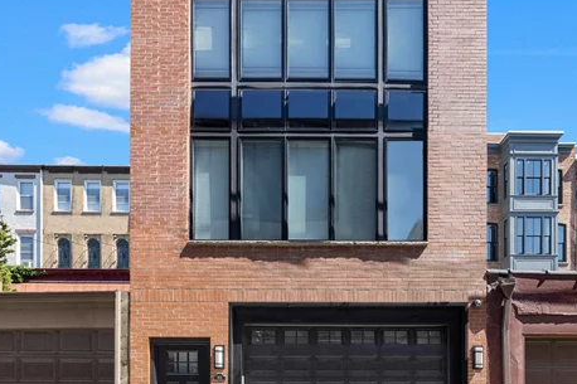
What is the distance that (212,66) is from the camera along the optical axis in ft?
41.2

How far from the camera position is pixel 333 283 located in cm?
1202

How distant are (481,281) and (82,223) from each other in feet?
94.1

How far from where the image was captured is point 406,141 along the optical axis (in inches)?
486

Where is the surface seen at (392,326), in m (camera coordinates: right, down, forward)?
(2.03, 2.63, 12.28)

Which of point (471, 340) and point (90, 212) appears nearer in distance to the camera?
point (471, 340)

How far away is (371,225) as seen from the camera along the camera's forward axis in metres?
12.3

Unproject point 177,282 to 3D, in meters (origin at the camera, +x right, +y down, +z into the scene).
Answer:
(-2.12, 1.73, 12.10)

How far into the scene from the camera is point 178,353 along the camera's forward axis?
12259 mm

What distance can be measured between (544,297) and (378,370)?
3.52m

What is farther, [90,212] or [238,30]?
[90,212]

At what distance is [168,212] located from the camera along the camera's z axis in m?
12.2

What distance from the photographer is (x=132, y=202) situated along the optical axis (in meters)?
12.1

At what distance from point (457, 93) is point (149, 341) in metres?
7.57

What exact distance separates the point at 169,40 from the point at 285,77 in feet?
7.66

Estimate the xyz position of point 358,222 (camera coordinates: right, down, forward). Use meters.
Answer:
(1.37, 0.59, 12.33)

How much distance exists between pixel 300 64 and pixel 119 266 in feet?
89.0

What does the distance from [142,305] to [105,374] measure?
155cm

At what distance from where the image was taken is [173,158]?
12.2 meters

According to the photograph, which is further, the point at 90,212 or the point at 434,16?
the point at 90,212

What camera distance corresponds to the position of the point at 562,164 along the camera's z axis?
40.8 meters
